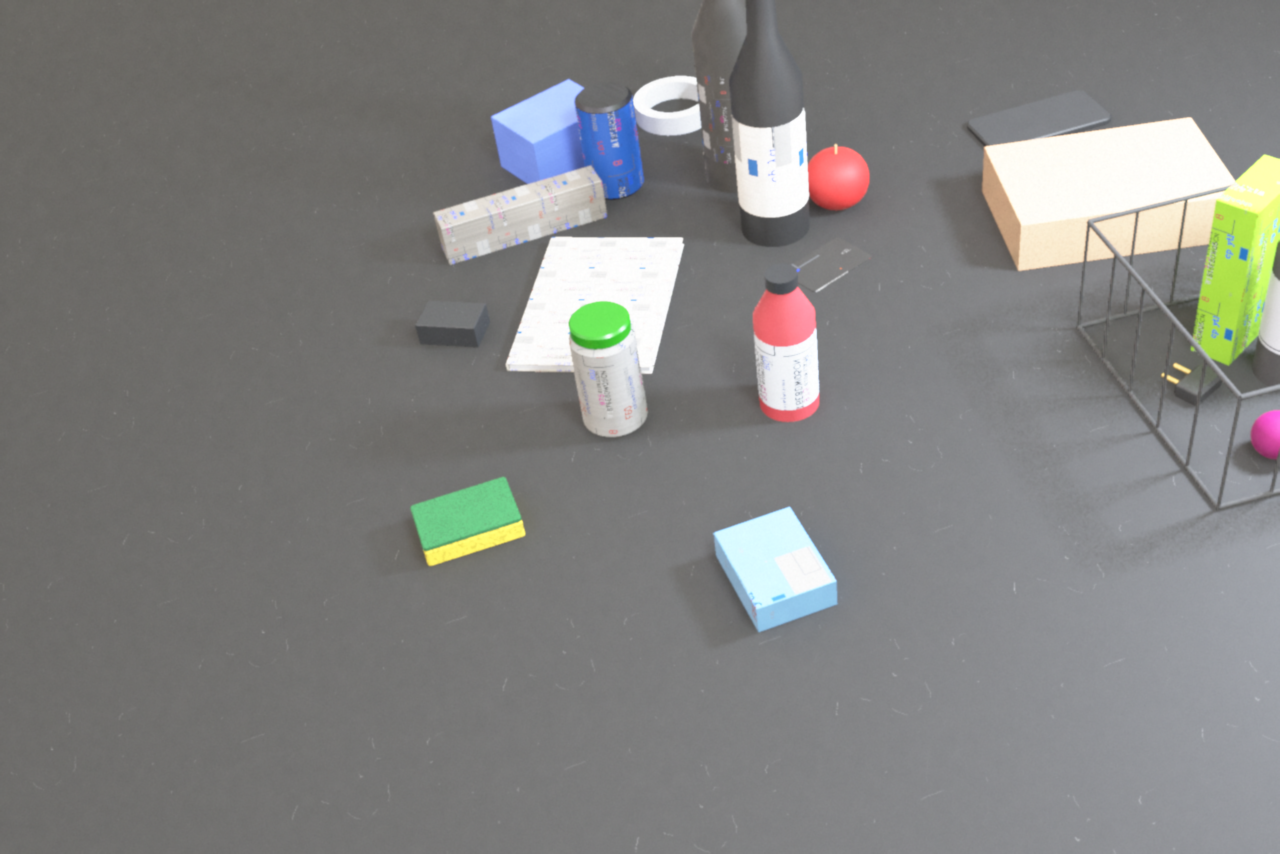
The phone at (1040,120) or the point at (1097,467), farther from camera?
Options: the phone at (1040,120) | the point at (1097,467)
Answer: the phone at (1040,120)
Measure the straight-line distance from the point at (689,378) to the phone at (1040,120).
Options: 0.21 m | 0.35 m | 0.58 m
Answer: 0.58 m
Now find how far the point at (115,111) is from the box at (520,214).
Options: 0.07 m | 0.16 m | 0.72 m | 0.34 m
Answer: 0.72 m
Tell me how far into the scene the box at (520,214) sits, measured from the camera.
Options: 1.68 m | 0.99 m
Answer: 1.68 m
